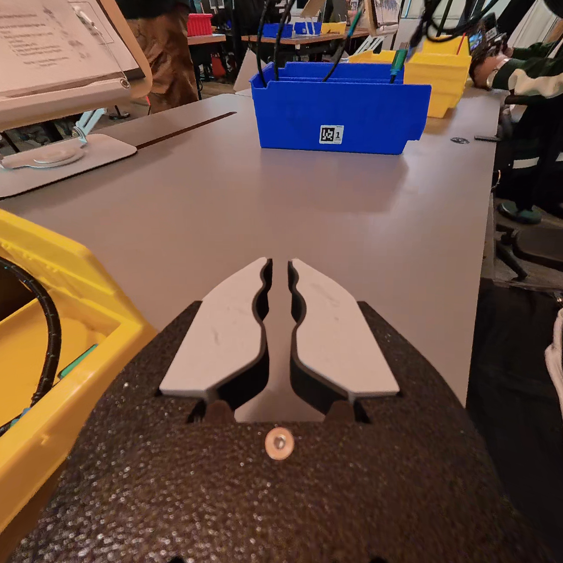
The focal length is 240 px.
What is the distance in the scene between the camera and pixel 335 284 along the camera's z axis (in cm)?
10.3

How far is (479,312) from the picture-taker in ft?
0.93

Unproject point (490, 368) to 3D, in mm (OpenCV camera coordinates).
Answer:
(207, 86, 234)

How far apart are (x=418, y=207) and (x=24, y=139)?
367.5 centimetres

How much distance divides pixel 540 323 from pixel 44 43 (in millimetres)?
684

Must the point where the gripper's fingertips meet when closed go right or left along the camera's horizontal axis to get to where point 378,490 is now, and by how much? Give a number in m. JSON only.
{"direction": "right", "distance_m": 0.018}

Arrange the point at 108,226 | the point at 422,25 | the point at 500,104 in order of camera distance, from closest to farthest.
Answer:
the point at 108,226 → the point at 422,25 → the point at 500,104

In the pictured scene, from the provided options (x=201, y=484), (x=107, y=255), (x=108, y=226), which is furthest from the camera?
(x=108, y=226)

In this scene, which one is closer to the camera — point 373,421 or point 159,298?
point 373,421

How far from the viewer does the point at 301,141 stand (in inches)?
17.28

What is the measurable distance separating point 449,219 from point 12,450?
0.41 meters

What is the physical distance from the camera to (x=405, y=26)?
4.37 metres

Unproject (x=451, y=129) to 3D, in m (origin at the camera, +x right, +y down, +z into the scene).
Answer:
(0.384, -0.343, 0.533)

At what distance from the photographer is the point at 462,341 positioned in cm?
19.1

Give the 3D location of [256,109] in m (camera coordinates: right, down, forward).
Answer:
(-0.043, -0.296, 0.407)

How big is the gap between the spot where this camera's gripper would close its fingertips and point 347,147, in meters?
0.40

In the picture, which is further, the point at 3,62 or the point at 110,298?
the point at 3,62

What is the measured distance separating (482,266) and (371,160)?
0.45m

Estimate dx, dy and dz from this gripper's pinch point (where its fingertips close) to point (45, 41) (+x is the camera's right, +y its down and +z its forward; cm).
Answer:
(-29.9, -29.4, 15.7)

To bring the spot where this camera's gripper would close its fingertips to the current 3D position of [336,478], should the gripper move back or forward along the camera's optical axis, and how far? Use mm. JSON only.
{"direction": "back", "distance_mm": 99}

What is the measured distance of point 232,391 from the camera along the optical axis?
66 millimetres

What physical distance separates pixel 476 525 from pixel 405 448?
1.3cm

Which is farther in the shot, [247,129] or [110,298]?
[247,129]

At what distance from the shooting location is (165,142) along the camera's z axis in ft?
1.58

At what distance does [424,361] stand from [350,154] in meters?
0.46

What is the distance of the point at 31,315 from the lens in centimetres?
20.3

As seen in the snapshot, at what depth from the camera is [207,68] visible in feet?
15.13
